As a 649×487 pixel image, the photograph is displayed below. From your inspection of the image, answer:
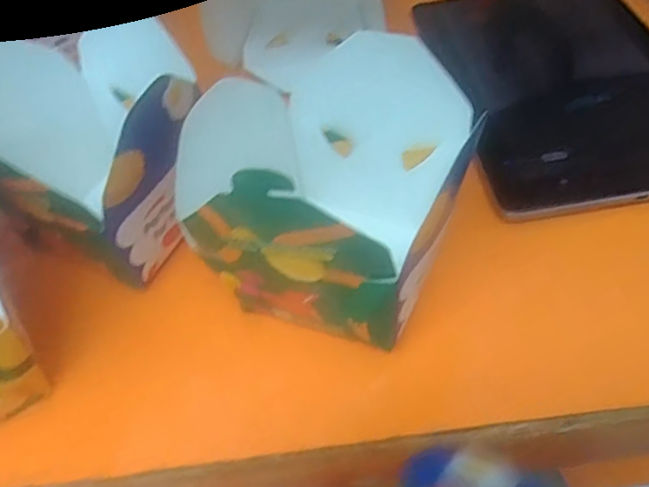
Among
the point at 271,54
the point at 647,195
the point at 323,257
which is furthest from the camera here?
the point at 271,54

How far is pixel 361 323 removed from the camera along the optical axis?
29.4cm

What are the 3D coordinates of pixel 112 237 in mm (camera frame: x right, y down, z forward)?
(-107, -3, 309)

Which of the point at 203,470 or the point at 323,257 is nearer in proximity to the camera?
the point at 323,257

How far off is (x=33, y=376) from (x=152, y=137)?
5.22 inches

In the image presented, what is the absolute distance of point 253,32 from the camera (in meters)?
0.497

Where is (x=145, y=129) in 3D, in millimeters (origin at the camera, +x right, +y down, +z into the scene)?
(-87, -56, 299)

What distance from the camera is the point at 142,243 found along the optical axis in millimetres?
333

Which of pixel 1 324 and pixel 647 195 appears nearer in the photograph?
pixel 1 324

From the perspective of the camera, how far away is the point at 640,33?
458 mm

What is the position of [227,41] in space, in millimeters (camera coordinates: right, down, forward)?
(-77, -160, 484)

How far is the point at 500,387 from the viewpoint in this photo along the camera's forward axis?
438mm

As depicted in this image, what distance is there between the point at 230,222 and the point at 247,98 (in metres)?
0.077

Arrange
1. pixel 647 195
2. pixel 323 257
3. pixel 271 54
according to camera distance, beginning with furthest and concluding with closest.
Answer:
pixel 271 54 > pixel 647 195 > pixel 323 257

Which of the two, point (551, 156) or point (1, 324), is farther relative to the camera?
point (551, 156)

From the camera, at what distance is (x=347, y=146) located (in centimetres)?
34.9

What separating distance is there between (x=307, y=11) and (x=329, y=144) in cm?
20.5

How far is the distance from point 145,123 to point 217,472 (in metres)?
0.174

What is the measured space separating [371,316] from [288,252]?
0.054m

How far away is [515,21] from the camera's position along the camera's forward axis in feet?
1.615

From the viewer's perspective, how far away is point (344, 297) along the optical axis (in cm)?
28.5

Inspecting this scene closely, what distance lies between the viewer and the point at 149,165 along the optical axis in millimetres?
310

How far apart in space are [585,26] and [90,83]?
1.195 feet
